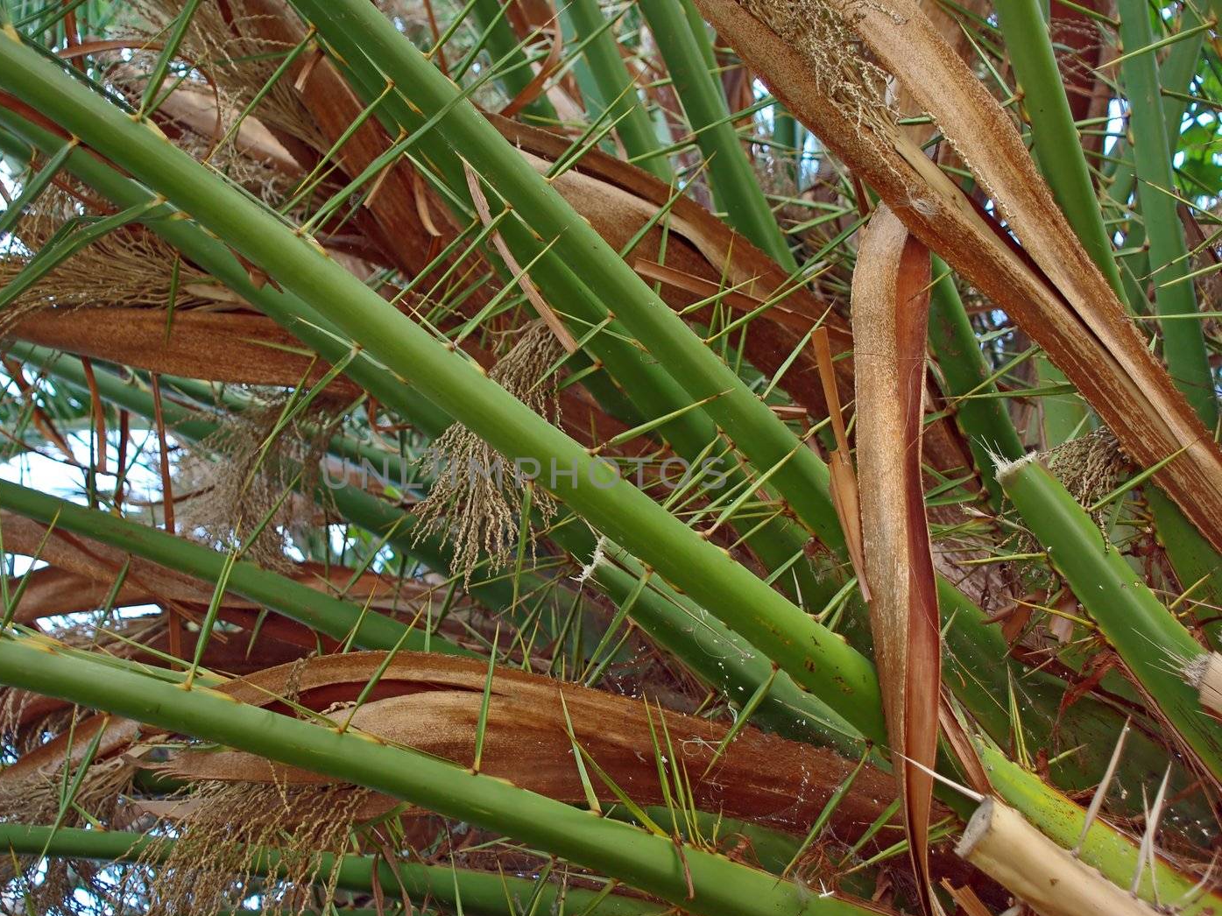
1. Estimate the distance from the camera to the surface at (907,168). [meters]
About 0.950 m from the camera.
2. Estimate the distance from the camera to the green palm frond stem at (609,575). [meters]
About 1.073 m from the camera.
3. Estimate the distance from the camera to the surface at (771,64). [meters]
About 0.942 m from the camera.
